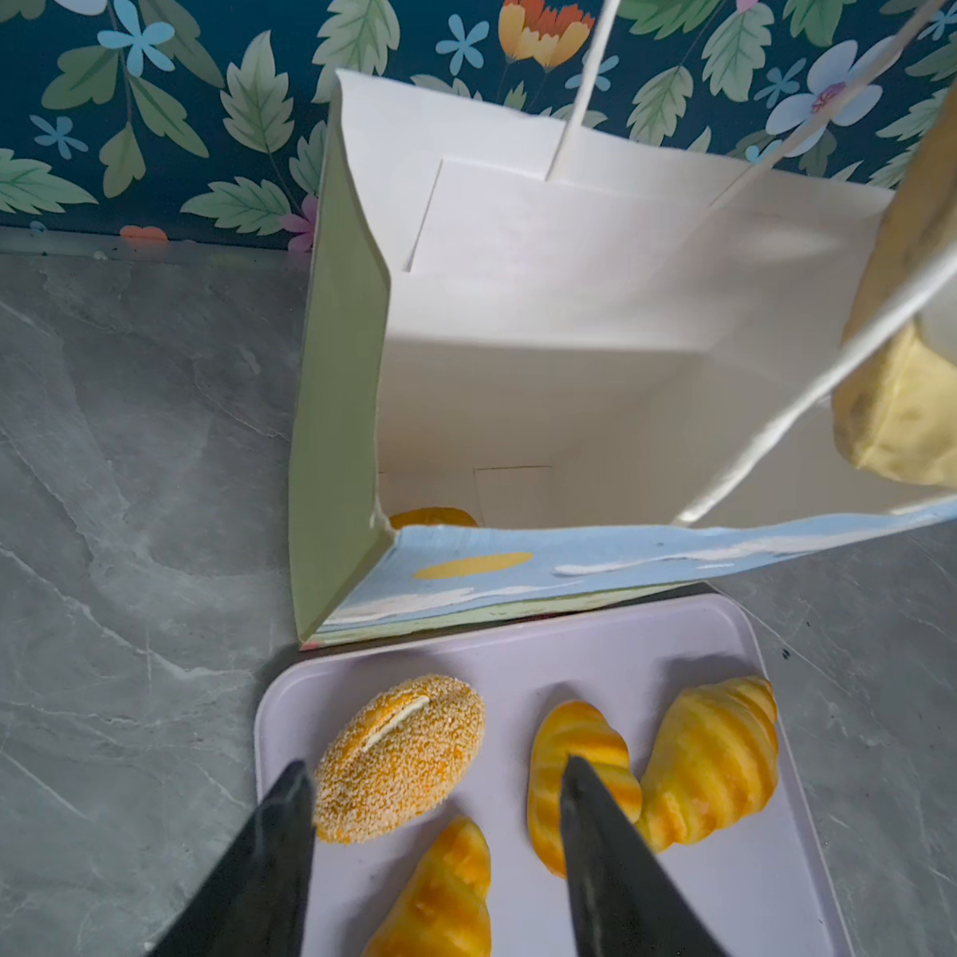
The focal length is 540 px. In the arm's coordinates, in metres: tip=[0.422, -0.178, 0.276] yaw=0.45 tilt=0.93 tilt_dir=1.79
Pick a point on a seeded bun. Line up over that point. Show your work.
Seeded bun: pixel (395, 762)
Where the gripper would land: (304, 762)
Gap right in the image ~ 0.042 m
Gap up in the image ~ 0.001 m
Image right, in the arm's axes = (cos(yaw), sin(yaw)) = (cos(0.45), sin(0.45)) = (0.900, 0.435)
Image up, in the arm's axes = (-sin(yaw), cos(yaw)) = (-0.435, 0.900)
Move = gap right * image right + gap up * image up = 0.042 * (0.900, 0.435) + 0.001 * (-0.435, 0.900) = (0.037, 0.019) m
Target = tip + move = (0.422, -0.178) + (0.037, 0.019) = (0.459, -0.159) m
Length of the move = sqrt(0.037**2 + 0.019**2) = 0.042 m
Lined up to begin with (within 0.02 m)? 0.042 >= 0.02, so no
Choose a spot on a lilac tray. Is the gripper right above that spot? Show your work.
Lilac tray: pixel (618, 659)
Where the gripper would land: (304, 762)
Gap right in the image ~ 0.221 m
Gap up in the image ~ 0.061 m
Image right, in the arm's axes = (cos(yaw), sin(yaw)) = (cos(0.45), sin(0.45)) = (0.900, 0.435)
Image up, in the arm's axes = (-sin(yaw), cos(yaw)) = (-0.435, 0.900)
Move = gap right * image right + gap up * image up = 0.221 * (0.900, 0.435) + 0.061 * (-0.435, 0.900) = (0.172, 0.151) m
Target = tip + move = (0.422, -0.178) + (0.172, 0.151) = (0.594, -0.027) m
Length of the move = sqrt(0.172**2 + 0.151**2) = 0.229 m
Lined up (within 0.02 m)? 0.229 >= 0.02, so no
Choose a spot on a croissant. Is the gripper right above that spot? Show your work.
Croissant: pixel (708, 779)
Where the gripper would land: (304, 762)
Gap right in the image ~ 0.253 m
Gap up in the image ~ -0.012 m
Image right, in the arm's axes = (cos(yaw), sin(yaw)) = (cos(0.45), sin(0.45)) = (0.900, 0.435)
Image up, in the arm's axes = (-sin(yaw), cos(yaw)) = (-0.435, 0.900)
Move = gap right * image right + gap up * image up = 0.253 * (0.900, 0.435) + (-0.012) * (-0.435, 0.900) = (0.233, 0.099) m
Target = tip + move = (0.422, -0.178) + (0.233, 0.099) = (0.655, -0.079) m
Length of the move = sqrt(0.233**2 + 0.099**2) = 0.253 m
Lined up (within 0.02 m)? 0.253 >= 0.02, so no
